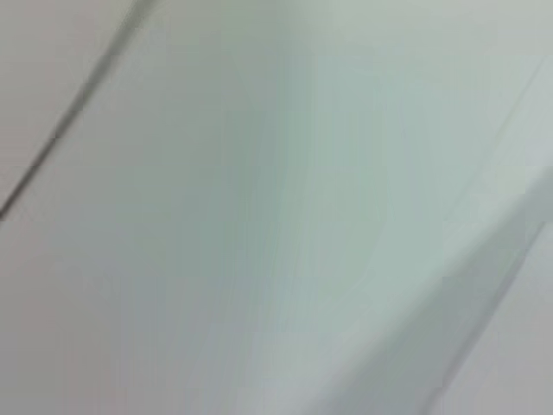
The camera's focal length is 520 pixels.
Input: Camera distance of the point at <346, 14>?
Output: I'd say 32.4 centimetres.
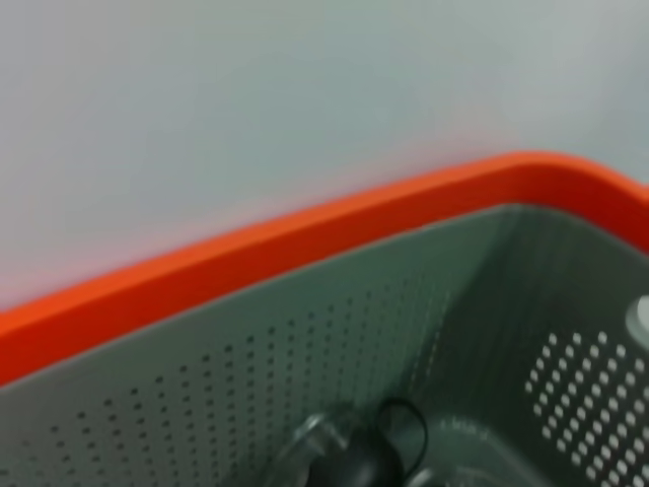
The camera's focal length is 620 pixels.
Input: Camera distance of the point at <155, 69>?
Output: I'd say 18.3 centimetres.
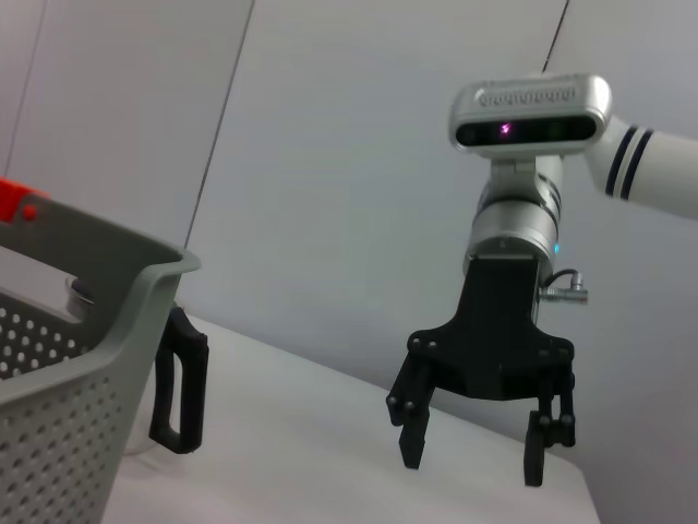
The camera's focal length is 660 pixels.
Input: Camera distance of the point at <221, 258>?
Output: I'd say 91.2 centimetres.
